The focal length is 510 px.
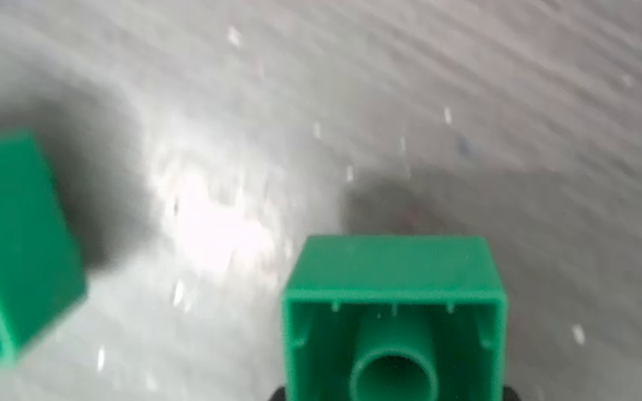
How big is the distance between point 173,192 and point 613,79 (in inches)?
3.34

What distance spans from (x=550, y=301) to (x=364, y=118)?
0.163 ft

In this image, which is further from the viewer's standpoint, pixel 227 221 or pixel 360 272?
pixel 227 221

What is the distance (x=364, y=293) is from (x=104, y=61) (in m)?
0.063

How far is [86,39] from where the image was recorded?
98 mm

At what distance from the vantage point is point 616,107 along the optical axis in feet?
0.273

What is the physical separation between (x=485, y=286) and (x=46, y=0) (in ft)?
0.292

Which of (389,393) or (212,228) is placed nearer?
(389,393)

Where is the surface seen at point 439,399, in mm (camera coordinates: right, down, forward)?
(20, 30, 87)

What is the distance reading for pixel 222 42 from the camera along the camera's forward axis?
0.093m

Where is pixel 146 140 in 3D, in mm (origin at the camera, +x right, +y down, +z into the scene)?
(-32, -11, 102)

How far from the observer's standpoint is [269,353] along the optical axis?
4.37 inches

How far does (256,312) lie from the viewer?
0.109 meters

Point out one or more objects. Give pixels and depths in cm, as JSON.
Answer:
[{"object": "dark green oblong brick", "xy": [396, 372], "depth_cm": 8.5}]

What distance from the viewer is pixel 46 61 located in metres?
0.100

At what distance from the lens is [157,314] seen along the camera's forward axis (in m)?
0.113

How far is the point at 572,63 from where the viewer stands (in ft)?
0.270
